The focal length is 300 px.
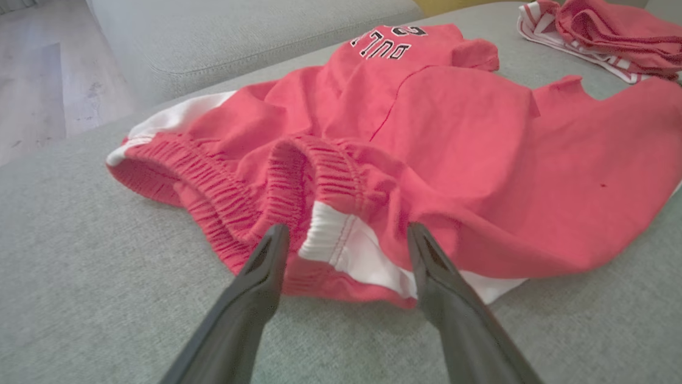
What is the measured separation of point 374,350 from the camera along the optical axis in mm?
116

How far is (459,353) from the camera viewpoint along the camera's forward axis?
0.216 ft

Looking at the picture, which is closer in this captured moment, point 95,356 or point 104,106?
point 95,356

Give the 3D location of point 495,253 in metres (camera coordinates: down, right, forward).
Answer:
(0.024, 0.061, 0.115)

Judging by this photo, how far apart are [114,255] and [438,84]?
20.0 centimetres

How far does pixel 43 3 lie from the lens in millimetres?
2301

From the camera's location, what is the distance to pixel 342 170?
0.115m

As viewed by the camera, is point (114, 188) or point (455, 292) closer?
point (455, 292)

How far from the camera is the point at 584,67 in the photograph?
0.927ft

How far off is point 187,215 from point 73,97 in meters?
1.379

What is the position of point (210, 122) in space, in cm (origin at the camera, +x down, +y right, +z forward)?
(-4.0, -7.4, 17.2)

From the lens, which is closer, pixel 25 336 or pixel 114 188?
pixel 25 336

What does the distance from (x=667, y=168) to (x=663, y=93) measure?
53 millimetres

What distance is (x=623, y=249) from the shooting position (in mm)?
146

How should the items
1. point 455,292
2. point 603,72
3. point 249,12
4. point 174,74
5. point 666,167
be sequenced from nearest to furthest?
1. point 455,292
2. point 666,167
3. point 603,72
4. point 174,74
5. point 249,12

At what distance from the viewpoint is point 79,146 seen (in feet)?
0.783

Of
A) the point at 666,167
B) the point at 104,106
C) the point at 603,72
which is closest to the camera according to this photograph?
the point at 666,167

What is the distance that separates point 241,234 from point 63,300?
0.093m

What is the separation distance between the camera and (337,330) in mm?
122

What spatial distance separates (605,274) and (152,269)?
8.74 inches

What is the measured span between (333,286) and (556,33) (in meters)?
0.375

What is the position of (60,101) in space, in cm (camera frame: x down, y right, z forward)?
(-34.2, -105.4, 111.0)

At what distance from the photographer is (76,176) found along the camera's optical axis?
20.4cm
